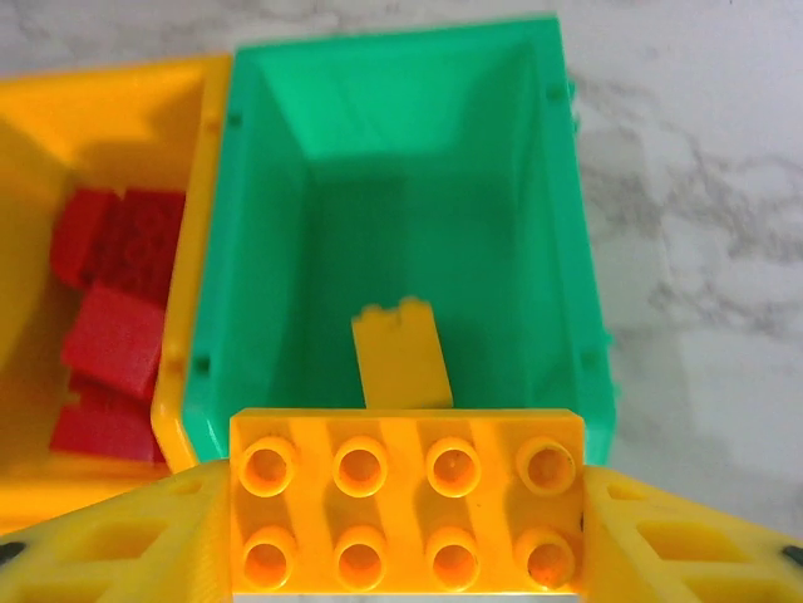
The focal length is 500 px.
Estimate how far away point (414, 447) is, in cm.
8.6
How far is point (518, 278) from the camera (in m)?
0.221
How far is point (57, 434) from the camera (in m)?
0.197
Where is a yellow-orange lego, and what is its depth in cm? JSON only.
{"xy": [355, 501], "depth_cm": 8.6}
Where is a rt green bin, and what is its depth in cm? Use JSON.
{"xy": [397, 166], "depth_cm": 24.1}
